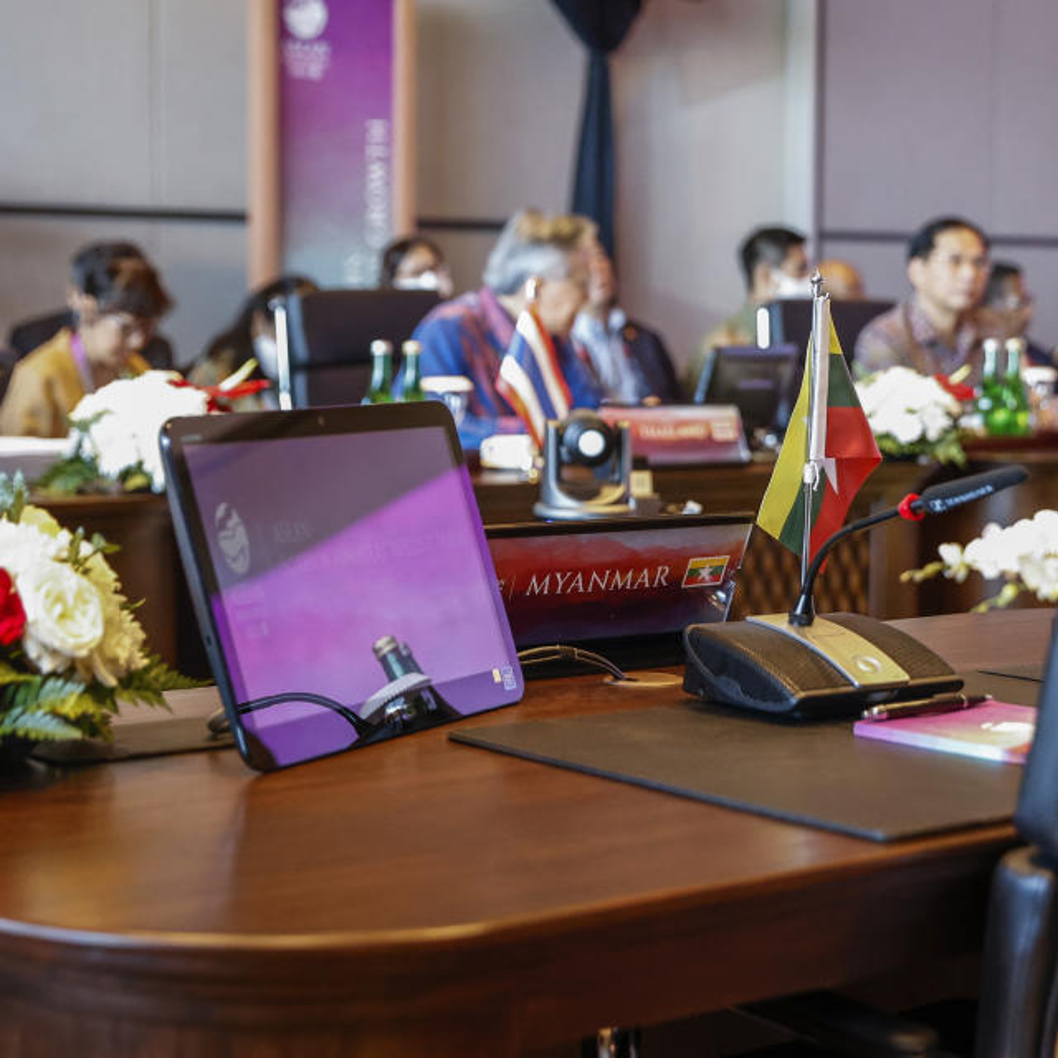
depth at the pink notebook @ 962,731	2.46 metres
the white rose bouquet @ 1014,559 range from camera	3.12 metres
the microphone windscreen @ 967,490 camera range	2.45 metres
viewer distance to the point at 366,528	2.52 metres
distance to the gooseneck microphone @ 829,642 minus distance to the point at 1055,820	0.56 metres
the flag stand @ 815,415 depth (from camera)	2.73 metres
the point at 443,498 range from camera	2.62 metres
